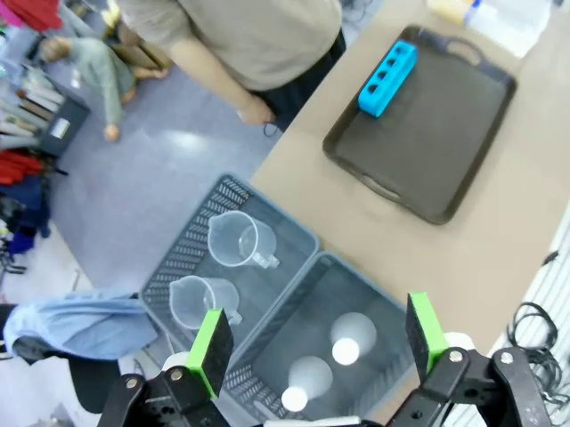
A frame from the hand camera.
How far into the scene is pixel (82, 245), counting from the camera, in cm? The depth is 202.7cm.
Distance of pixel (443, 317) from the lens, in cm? Looks like 53.2cm.
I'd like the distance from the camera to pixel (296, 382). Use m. Approximately 0.490m.
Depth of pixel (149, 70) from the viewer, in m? About 2.009m.
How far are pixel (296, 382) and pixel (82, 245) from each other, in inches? Looks like 84.9in.
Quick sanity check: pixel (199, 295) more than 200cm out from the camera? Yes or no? no
